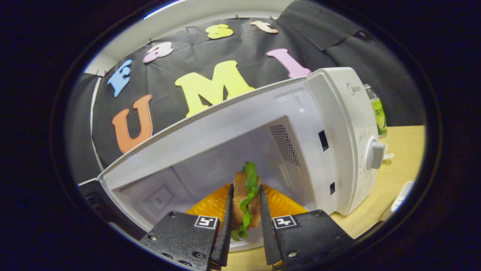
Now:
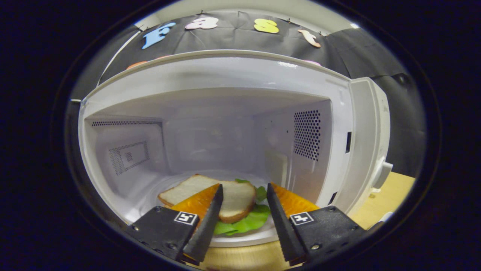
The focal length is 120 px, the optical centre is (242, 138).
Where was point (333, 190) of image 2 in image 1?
[330, 182]
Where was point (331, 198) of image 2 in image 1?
[333, 188]
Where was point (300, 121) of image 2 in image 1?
[276, 134]
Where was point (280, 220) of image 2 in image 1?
on the gripper
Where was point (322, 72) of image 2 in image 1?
[272, 88]
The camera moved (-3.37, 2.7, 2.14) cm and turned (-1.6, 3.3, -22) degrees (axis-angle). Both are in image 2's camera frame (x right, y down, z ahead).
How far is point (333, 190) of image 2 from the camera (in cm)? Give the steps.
Same point in image 1: (330, 182)
Lens distortion: too large to triangulate
Depth by eye ≈ 9.8 cm
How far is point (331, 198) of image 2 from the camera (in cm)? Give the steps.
Same point in image 1: (333, 188)
Lens distortion: too large to triangulate
Depth by eye ≈ 10.0 cm
